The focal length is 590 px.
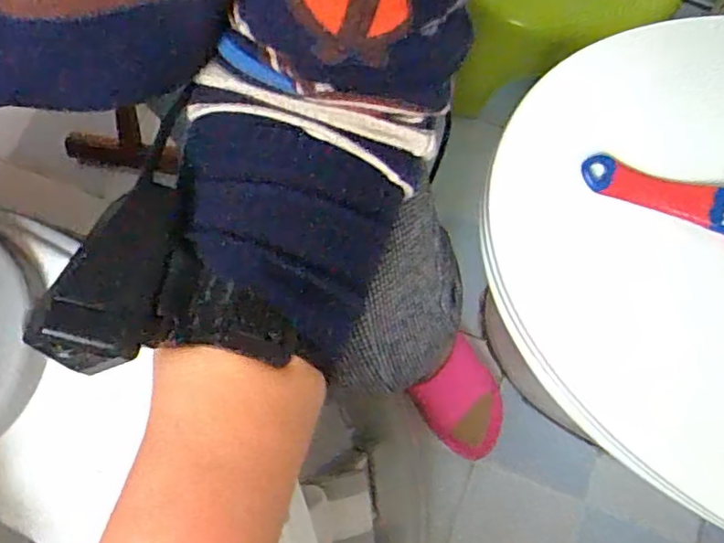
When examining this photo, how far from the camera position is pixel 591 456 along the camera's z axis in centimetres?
73.6

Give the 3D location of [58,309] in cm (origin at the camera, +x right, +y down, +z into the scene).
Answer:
(-9.7, 1.2, 19.7)

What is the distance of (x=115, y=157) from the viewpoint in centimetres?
83.4

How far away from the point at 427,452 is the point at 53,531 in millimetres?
520

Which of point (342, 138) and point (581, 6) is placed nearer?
point (342, 138)

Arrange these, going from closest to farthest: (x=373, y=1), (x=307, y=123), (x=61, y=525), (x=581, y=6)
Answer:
(x=373, y=1) → (x=307, y=123) → (x=61, y=525) → (x=581, y=6)

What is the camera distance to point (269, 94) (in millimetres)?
240

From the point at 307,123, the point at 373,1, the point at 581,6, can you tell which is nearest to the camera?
the point at 373,1

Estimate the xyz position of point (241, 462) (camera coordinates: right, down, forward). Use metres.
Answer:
(-0.040, 0.064, 0.201)

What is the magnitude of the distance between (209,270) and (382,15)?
4.35 inches

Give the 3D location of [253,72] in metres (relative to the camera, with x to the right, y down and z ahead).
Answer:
(-0.043, -0.079, 0.238)

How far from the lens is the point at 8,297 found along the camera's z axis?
12.16 inches

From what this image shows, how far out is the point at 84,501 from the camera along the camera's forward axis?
0.307m

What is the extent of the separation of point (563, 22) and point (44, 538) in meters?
0.725

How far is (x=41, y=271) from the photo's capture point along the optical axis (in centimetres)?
32.5

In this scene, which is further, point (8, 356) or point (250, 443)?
point (8, 356)

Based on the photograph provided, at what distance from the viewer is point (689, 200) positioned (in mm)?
364

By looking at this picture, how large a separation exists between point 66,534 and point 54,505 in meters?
0.016

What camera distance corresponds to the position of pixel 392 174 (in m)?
0.247

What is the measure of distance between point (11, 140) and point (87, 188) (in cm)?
12.5

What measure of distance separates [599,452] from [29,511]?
2.108 feet

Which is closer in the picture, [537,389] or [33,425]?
[33,425]

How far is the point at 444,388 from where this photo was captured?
74.0 cm
